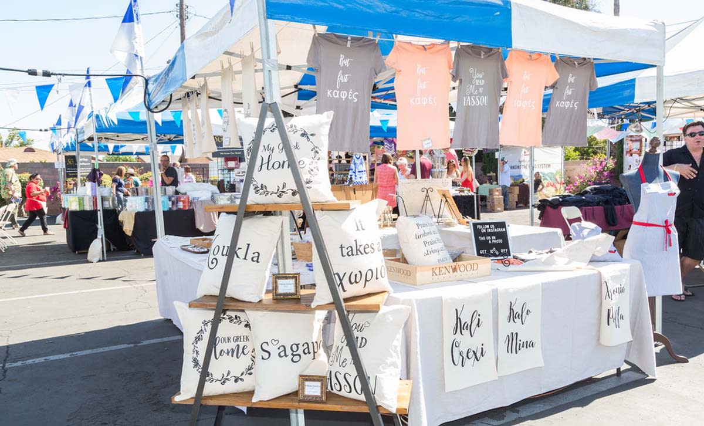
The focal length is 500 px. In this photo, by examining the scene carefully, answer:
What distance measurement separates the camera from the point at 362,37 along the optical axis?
13.4 ft

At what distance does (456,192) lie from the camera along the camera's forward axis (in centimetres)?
1016

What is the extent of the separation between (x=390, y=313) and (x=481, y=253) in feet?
4.98

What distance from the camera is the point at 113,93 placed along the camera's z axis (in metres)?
9.25

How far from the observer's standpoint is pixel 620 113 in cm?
1056

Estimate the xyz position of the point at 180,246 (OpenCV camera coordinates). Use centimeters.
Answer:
(-159, 31, 461)

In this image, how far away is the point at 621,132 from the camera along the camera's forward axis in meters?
11.3

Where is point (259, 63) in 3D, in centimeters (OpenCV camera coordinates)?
(-108, -175, 579)

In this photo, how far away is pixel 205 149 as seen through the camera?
5.96 metres

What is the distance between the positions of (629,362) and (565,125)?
2.49m

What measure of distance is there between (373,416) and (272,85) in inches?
63.3

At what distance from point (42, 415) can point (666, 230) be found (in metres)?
4.76

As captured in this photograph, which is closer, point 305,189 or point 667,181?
point 305,189

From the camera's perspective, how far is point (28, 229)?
50.8ft

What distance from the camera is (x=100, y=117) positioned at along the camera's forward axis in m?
10.2

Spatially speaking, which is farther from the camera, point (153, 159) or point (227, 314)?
point (153, 159)

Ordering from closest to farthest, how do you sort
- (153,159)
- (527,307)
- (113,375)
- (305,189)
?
(305,189)
(527,307)
(113,375)
(153,159)

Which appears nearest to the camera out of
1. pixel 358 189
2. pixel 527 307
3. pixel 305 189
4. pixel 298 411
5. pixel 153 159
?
pixel 305 189

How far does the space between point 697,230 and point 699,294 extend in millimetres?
1338

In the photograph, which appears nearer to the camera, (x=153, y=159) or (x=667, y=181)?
(x=667, y=181)

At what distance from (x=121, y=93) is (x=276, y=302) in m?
6.10

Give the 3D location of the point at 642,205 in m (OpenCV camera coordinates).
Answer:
(2.37, -0.06, 4.05)

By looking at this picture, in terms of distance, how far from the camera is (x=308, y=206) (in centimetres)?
209
